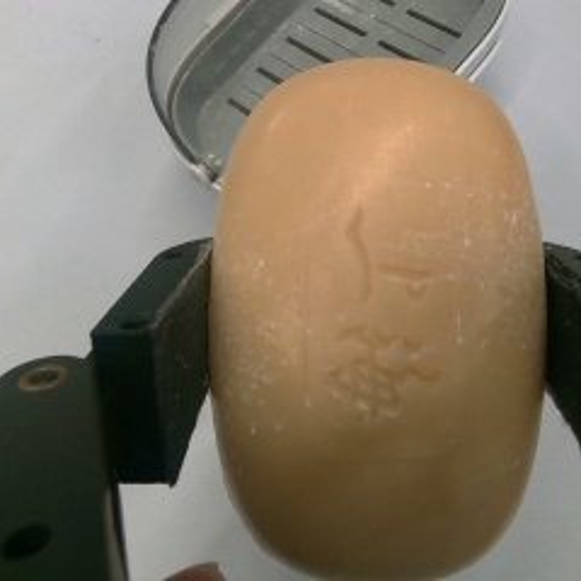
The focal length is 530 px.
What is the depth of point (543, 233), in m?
0.214
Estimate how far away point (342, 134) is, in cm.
8.5
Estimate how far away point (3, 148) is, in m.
0.218
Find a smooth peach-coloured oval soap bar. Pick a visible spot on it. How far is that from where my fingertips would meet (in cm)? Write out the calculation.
Where the fingertips would meet: at (362, 268), depth ≈ 10.8 cm
Smooth peach-coloured oval soap bar: at (378, 291), depth ≈ 7.8 cm
Ahead = object depth - fingertip depth = 7.8 - 10.8 = -3.0 cm
Right of the fingertips ≈ 0.1 cm
Down from the fingertips ≈ 0.5 cm
Straight-line distance = √(ahead² + right² + down²) = √((-3.0)² + 0.1² + 0.5²) = 3.0 cm
